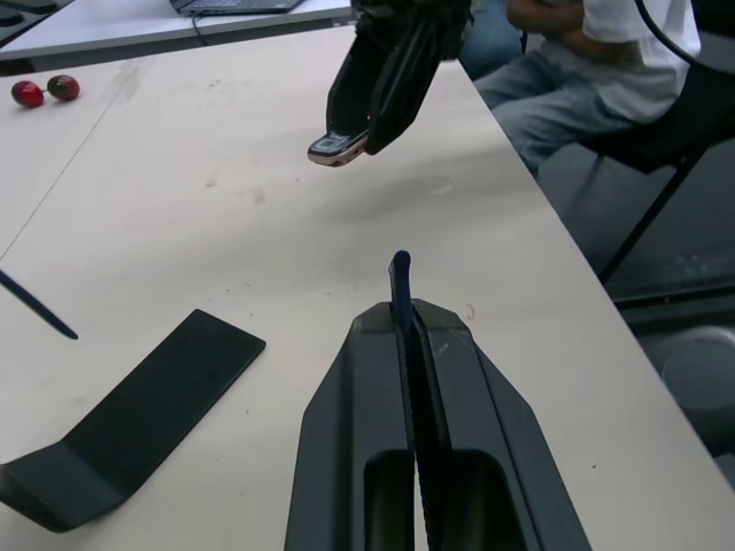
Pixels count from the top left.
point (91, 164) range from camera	41.8 centimetres
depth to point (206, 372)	23.1 centimetres
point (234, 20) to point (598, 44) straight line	69.2 centimetres
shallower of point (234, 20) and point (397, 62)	point (397, 62)
